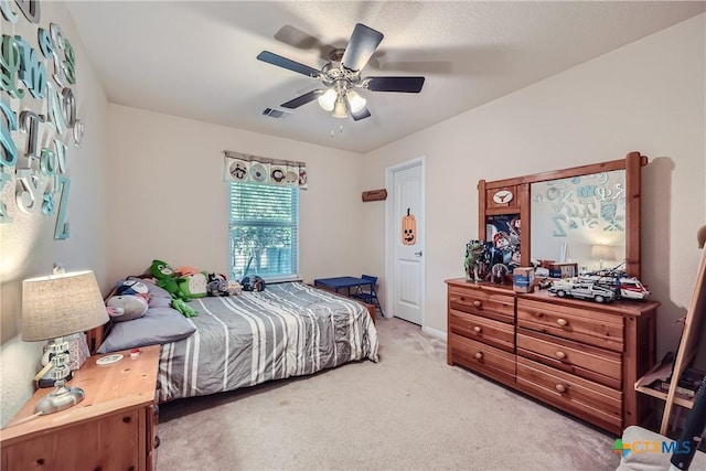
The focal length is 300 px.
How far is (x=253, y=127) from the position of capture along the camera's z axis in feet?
12.2

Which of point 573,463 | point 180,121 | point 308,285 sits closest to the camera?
point 573,463

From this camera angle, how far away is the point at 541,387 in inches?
82.4

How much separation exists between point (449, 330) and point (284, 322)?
60.2 inches

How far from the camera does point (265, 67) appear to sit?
91.1 inches

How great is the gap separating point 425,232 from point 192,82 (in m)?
2.86

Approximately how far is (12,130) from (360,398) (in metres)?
2.33

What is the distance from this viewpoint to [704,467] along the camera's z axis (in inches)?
45.4

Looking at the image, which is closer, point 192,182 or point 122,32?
point 122,32

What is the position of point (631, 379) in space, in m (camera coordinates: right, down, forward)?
(1.61, 0.83, 1.71)

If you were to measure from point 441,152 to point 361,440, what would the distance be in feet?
9.67

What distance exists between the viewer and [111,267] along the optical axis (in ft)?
10.0

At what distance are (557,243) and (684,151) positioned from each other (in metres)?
0.90

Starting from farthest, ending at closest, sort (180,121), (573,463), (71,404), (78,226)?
(180,121)
(78,226)
(573,463)
(71,404)

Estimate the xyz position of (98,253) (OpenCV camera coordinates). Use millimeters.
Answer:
(-2145, 149, 2494)

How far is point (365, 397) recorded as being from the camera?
2.22 m

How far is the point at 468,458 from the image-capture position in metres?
1.64

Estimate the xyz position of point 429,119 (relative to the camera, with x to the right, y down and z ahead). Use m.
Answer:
(0.88, -1.32, 3.38)

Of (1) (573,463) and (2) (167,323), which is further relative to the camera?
(2) (167,323)

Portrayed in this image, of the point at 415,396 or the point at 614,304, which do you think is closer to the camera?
the point at 614,304

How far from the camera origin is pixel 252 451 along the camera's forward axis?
5.54 feet

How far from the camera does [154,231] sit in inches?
130

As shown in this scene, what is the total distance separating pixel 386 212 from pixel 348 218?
2.21 ft
